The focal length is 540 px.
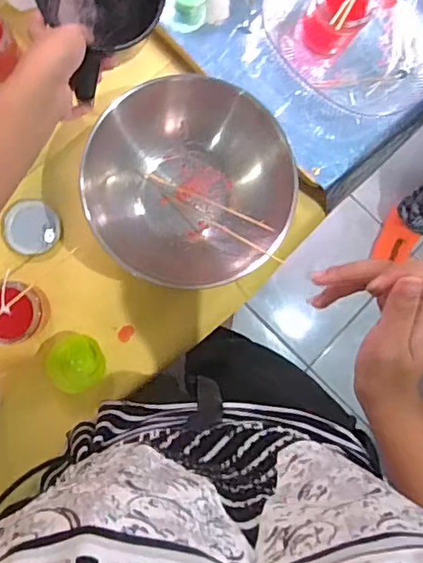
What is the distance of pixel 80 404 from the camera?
68.0 cm

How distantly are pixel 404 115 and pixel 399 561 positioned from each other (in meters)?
0.590

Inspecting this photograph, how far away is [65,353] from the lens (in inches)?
26.04

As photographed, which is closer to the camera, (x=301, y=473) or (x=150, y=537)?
(x=150, y=537)

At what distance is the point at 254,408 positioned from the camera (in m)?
0.526

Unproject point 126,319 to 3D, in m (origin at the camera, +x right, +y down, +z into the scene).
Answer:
(-0.107, 0.045, 0.685)

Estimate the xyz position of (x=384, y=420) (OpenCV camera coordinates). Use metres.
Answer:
(0.121, 0.096, 0.406)

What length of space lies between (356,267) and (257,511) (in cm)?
18.0

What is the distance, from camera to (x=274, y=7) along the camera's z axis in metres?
0.638

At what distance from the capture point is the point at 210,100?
1.833 feet

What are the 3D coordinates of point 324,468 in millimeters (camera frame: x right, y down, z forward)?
(61, 100, 314)

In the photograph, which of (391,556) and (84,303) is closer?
(391,556)

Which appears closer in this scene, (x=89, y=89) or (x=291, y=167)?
(x=89, y=89)

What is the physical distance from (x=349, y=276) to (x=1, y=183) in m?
0.255

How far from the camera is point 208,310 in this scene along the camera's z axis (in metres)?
0.691

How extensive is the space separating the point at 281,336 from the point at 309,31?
2.775 ft

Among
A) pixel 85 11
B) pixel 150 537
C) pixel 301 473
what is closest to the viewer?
pixel 150 537

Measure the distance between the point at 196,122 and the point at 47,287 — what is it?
274 millimetres

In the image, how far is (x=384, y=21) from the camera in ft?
2.283

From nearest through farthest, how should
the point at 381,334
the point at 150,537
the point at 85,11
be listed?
the point at 150,537
the point at 381,334
the point at 85,11

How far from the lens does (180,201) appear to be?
69.6cm

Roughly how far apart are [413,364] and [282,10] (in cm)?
48.0

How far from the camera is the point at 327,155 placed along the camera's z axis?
26.87 inches
